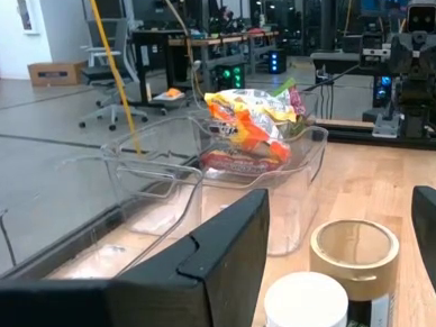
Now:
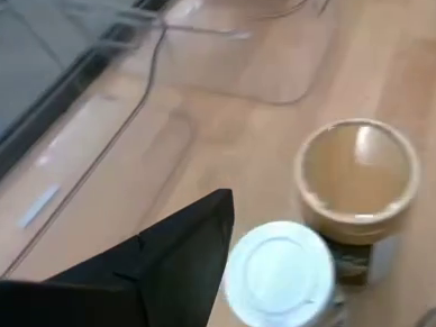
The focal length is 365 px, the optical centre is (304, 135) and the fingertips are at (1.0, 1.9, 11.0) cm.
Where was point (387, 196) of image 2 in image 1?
[377, 257]
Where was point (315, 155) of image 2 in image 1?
[325, 235]
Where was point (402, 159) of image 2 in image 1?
[386, 236]
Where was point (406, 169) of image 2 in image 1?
[388, 243]
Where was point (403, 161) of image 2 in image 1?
[387, 237]
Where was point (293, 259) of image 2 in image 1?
[317, 289]
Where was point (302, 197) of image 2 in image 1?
[319, 256]
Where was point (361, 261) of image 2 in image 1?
out of view
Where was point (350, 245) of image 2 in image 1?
[355, 302]
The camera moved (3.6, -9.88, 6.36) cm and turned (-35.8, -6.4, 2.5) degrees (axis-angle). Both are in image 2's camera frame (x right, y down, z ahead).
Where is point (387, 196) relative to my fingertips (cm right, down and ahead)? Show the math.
Match in image 1: (377, 257)
Lens distortion: small
Without the rotation = (377, 257) rotated by (35.8, 6.4, -2.5) degrees = (422, 17)
Parallax in y = 17 - 196 = -179 px
Pixels from centre = 17 - 135 = -118 px
Depth = (focal length · move down - pixels from centre · move ahead) / parallax = (365 · (-9.88) - (-118) · 6.36) / (-179) = (-3606.2 - (-750.48)) / (-179) = -2855.72 / (-179) = 16.0 cm
Right of the camera = (x - centre x) · depth / focal length = (387 - 304) · 16.0 / 365 = 3.6 cm
Down from the camera = (y - centre y) · depth / focal length = (196 - 135) · 16.0 / 365 = 2.7 cm
From the fingertips = (right, down, depth) - fingertips = (3.6, 2.7, 16.0) - (1.0, 1.9, 11.0) = (2.6, 0.8, 5.0) cm
Between the fingers? no
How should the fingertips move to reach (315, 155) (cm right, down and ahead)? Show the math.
Match in image 1: (325, 235)
Lens distortion: small
Without the rotation = (325, 235) rotated by (35.8, 6.4, -2.5) degrees = (368, -4)
Parallax in y = -4 - 155 = -159 px
Pixels from centre = -4 - 135 = -139 px
Depth = (focal length · move down - pixels from centre · move ahead) / parallax = (365 · (-9.88) - (-139) · 6.36) / (-159) = (-3606.2 - (-884.04)) / (-159) = -2722.16 / (-159) = 17.1 cm
Right of the camera = (x - centre x) · depth / focal length = (315 - 304) · 17.1 / 365 = 0.5 cm
Down from the camera = (y - centre y) · depth / focal length = (155 - 135) · 17.1 / 365 = 0.9 cm
From the fingertips = (right, down, depth) - fingertips = (0.5, 0.9, 17.1) - (1.0, 1.9, 11.0) = (-0.5, -1.0, 6.1) cm
Between the fingers? no
